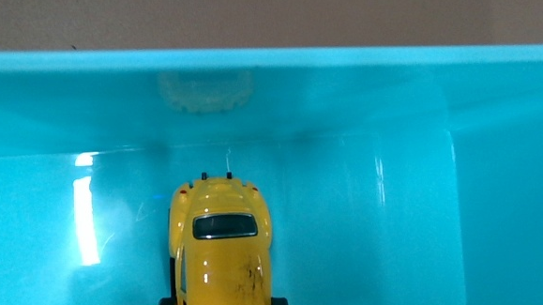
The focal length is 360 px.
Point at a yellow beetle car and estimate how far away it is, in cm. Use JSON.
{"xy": [220, 227], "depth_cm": 14.6}
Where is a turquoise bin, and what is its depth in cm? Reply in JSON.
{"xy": [394, 160], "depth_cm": 19.7}
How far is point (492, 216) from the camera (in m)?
0.190
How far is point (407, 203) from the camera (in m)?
0.198
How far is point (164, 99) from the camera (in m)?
0.102
